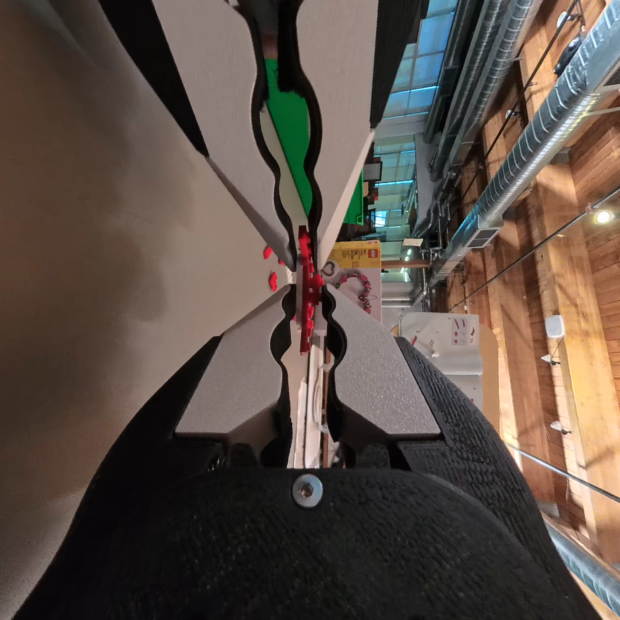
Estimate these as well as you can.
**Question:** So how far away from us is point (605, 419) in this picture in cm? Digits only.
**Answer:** 264.6

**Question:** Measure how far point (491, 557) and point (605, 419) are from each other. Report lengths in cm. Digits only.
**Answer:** 410.2

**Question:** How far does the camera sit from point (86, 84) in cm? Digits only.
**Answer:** 10.1

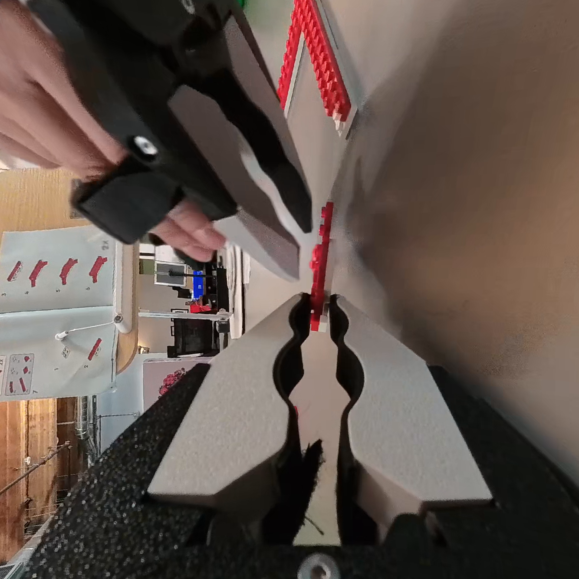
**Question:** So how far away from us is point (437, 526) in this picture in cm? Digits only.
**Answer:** 5.3

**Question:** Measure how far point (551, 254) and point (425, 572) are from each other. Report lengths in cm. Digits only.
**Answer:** 6.9

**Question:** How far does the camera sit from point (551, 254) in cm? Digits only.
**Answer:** 7.5

